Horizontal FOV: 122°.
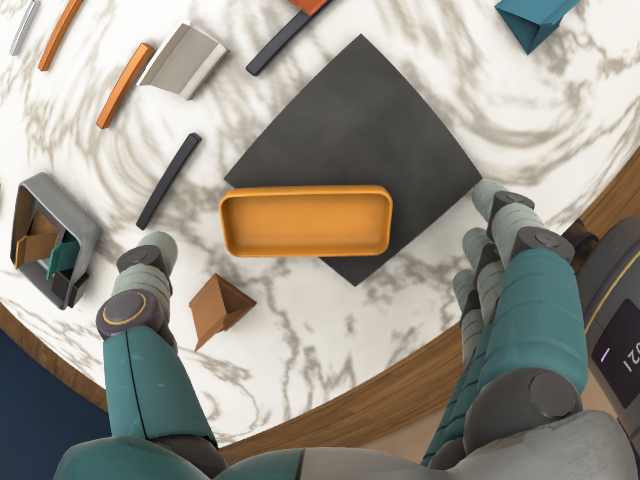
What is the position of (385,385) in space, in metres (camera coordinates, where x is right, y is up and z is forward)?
(0.446, -0.991, 1.844)

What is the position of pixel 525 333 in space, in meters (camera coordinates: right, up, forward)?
(0.052, -0.024, 0.061)

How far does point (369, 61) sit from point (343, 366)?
12.04 inches

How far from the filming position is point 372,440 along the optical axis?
2.311 m

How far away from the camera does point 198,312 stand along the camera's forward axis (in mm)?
267

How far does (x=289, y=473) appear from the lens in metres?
0.035

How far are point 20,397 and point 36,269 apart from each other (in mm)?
3352

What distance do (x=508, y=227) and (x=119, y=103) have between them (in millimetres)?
275

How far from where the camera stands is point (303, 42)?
173 millimetres

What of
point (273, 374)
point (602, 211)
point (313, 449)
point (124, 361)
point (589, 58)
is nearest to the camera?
point (313, 449)

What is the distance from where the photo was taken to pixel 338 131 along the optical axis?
19.3cm

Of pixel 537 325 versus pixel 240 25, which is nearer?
pixel 537 325

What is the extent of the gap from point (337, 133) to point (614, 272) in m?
0.561

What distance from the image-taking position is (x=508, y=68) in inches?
6.86

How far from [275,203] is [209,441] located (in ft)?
0.538

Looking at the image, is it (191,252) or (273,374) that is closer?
(191,252)

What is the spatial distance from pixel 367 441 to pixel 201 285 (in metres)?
2.798

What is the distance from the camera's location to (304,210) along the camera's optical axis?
218 mm

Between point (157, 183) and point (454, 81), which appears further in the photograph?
point (157, 183)

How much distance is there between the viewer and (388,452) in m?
2.111

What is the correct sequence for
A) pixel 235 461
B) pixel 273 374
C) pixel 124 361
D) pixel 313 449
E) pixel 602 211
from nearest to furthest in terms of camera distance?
pixel 313 449 < pixel 124 361 < pixel 273 374 < pixel 602 211 < pixel 235 461

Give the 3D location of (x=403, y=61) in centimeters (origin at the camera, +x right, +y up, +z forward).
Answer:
(5.8, 12.5, 17.9)

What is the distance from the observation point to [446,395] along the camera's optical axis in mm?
1962
